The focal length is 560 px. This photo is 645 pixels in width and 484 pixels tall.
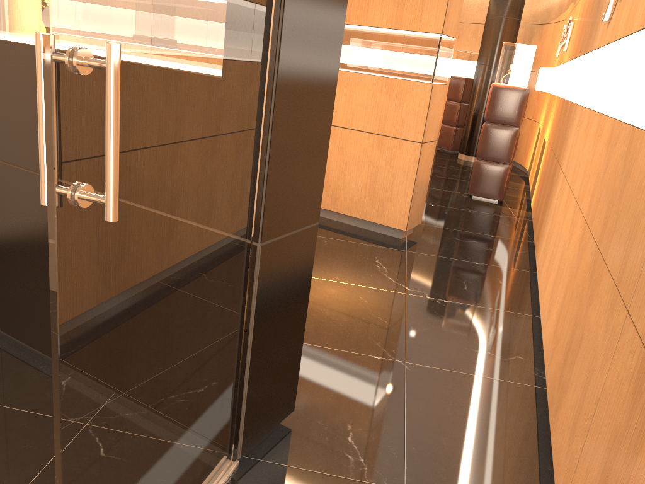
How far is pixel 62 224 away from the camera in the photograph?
102 cm

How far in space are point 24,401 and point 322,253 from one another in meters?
2.69

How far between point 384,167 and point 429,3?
145 centimetres

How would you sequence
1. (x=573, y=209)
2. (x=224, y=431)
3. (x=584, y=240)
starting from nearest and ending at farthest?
(x=224, y=431) < (x=584, y=240) < (x=573, y=209)

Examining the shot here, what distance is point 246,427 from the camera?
213 cm

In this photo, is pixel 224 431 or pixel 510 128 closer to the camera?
pixel 224 431

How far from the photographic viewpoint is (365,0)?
4.96 meters

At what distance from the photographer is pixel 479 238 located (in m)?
5.71

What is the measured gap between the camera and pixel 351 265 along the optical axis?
449 cm

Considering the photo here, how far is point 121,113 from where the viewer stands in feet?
3.65

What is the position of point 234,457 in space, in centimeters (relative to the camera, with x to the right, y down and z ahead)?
(-35, 86, 223)

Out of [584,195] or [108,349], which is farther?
[584,195]

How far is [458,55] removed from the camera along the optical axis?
11.3 meters

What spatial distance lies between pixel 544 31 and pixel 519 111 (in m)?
3.99

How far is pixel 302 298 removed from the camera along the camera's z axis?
7.42 feet

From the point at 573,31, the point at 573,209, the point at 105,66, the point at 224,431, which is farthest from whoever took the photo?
the point at 573,31

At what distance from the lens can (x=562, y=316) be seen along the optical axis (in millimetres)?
2884

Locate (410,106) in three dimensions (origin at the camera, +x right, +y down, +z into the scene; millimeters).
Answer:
(786, -1205, 4960)

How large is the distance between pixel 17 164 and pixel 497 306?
3.18 metres

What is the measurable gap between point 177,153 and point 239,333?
809 mm

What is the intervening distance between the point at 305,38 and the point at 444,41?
3374 millimetres

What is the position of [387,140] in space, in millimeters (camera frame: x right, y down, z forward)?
(595, -937, 5144)

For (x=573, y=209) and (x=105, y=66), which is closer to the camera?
(x=105, y=66)
